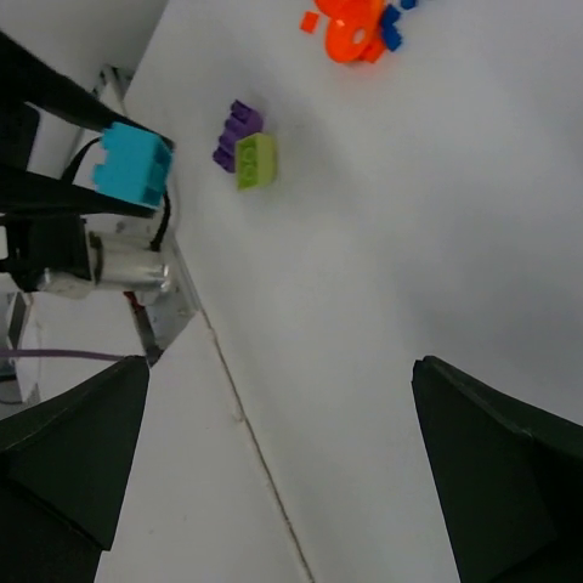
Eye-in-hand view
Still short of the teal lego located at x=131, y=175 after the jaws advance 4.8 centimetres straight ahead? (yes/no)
yes
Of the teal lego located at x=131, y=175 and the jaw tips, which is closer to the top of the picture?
the teal lego located at x=131, y=175
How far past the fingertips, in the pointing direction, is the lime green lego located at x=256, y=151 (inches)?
11.5 inches
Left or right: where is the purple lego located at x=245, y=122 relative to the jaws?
left
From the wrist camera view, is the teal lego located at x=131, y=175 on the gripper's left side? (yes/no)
yes
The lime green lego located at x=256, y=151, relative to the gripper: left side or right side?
left
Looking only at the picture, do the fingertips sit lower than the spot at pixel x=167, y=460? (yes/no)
no
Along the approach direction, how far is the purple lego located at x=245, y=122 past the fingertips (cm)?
32.9 centimetres
